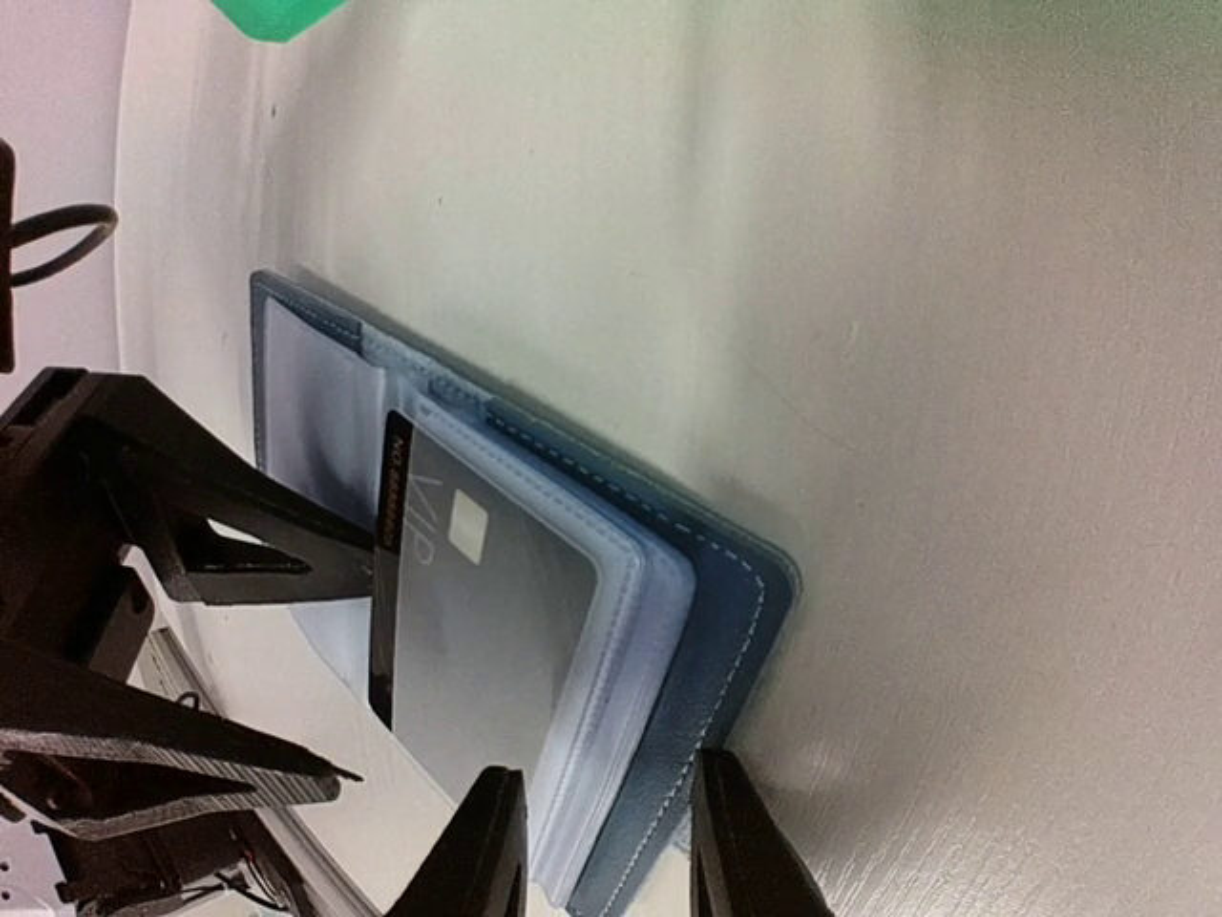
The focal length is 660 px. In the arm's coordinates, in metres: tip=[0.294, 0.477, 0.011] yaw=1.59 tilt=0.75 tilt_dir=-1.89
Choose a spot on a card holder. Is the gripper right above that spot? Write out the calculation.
Card holder: at (716, 593)
Going straight down, the gripper lands at: (621, 773)
Error right in the picture ≈ 0.013 m
Error up in the picture ≈ 0.035 m
Picture right, in the arm's axes = (cos(yaw), sin(yaw)) = (cos(1.59), sin(1.59)) = (-0.019, 1.000)
Picture up, in the arm's axes = (-sin(yaw), cos(yaw)) = (-1.000, -0.019)
Move = error right * picture right + error up * picture up = 0.013 * (-0.019, 1.000) + 0.035 * (-1.000, -0.019) = (-0.035, 0.012) m
Target = tip + move = (0.294, 0.477) + (-0.035, 0.012) = (0.259, 0.489) m
Length of the move = sqrt((-0.035)^2 + 0.012^2) = 0.037 m
Lined up (within 0.02 m)? 0.037 >= 0.02, so no
